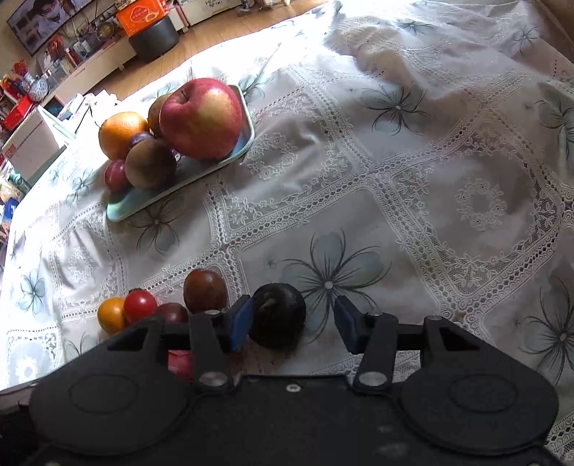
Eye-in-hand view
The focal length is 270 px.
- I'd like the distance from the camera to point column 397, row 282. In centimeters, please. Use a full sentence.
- Point column 397, row 282 is at a depth of 16.4 centimeters.
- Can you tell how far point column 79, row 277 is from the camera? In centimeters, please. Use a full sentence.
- The depth of point column 79, row 277 is 25.5 centimeters.
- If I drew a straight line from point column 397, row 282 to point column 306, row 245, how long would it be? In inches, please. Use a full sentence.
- A string stretched from point column 397, row 282 to point column 306, row 245 would measure 2.8 inches.
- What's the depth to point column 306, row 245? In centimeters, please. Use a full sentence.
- In this image, the depth of point column 306, row 245 is roughly 19.8 centimeters.
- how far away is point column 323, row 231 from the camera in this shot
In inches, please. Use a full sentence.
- The distance between the lens and point column 323, row 231 is 7.8 inches.
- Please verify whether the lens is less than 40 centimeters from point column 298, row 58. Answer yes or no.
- yes
